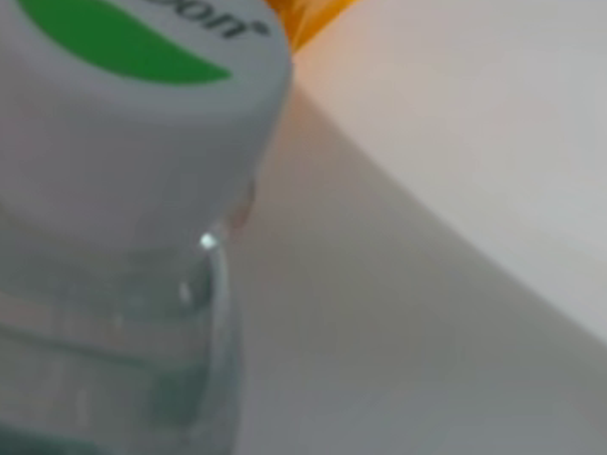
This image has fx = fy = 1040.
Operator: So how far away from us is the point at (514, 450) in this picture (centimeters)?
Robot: 32.0 cm
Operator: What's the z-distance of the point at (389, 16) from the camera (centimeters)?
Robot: 48.3 cm
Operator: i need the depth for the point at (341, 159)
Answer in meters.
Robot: 0.394 m
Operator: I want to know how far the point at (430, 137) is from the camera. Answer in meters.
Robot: 0.425 m
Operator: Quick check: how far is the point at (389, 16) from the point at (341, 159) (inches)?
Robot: 4.6 in
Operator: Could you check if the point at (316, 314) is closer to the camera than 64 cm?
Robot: yes
